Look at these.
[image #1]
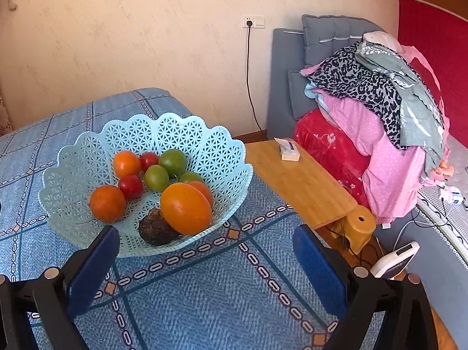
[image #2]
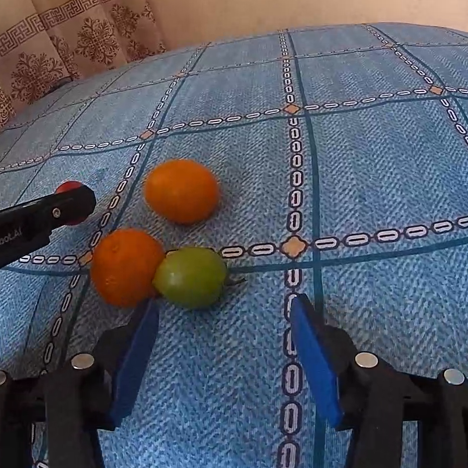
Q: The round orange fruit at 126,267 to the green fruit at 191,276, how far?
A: 31 mm.
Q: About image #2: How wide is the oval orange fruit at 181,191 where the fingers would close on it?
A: 44 mm.
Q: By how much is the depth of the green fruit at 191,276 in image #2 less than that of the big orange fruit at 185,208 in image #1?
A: 28 mm.
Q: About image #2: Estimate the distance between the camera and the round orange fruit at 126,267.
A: 134 mm.
